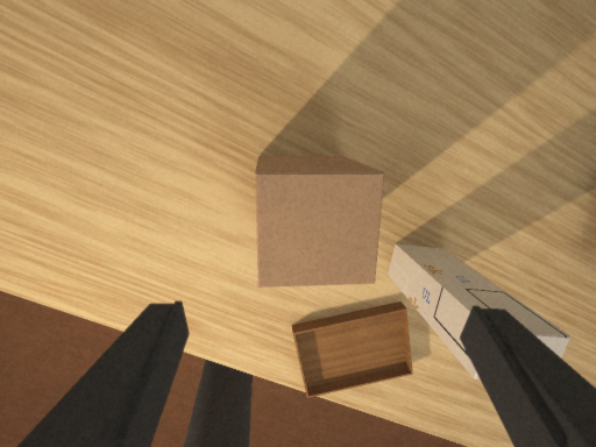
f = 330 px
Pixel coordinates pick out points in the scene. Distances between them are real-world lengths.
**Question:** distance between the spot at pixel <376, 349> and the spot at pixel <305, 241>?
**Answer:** about 180 mm

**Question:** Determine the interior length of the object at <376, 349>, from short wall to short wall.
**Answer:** about 94 mm

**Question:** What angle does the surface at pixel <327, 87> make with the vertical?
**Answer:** about 90 degrees

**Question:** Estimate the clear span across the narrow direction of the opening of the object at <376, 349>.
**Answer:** about 65 mm

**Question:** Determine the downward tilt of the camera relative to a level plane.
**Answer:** about 73 degrees

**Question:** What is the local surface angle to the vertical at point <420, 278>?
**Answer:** about 0 degrees

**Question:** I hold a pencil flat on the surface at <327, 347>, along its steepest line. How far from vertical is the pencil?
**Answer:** about 90 degrees

